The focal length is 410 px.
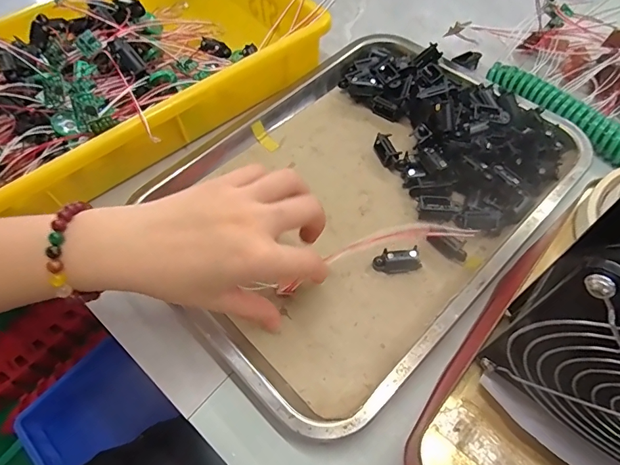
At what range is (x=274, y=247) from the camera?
25.1cm

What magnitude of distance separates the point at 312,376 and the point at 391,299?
82mm

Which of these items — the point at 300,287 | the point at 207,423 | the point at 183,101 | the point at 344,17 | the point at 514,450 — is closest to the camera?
the point at 514,450

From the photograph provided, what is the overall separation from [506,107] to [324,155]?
172 millimetres

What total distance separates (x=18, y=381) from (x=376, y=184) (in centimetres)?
106.3

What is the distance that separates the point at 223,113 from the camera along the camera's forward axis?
40.5 cm

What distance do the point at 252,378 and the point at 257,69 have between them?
0.902 ft

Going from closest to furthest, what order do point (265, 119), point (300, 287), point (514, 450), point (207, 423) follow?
point (514, 450) → point (207, 423) → point (300, 287) → point (265, 119)

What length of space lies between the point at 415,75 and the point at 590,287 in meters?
0.32

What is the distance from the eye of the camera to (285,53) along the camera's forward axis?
0.40 metres

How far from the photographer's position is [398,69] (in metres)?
0.40

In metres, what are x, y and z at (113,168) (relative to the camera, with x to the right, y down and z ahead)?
(-0.172, -0.056, 0.363)

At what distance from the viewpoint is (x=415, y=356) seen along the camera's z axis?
27.5 centimetres

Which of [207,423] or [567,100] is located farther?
[567,100]

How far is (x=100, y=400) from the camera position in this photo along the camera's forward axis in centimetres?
71.0

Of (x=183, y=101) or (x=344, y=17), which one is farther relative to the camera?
(x=344, y=17)

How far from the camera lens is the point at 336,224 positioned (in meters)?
0.35

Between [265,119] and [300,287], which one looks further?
[265,119]

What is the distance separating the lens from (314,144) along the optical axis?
0.40 m

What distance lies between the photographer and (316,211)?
0.879 feet

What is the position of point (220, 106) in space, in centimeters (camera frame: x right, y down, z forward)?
(-8.5, -12.1, 39.6)

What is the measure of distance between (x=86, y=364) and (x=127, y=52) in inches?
22.05

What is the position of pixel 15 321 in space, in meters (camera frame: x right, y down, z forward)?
(-0.754, 0.228, 1.062)
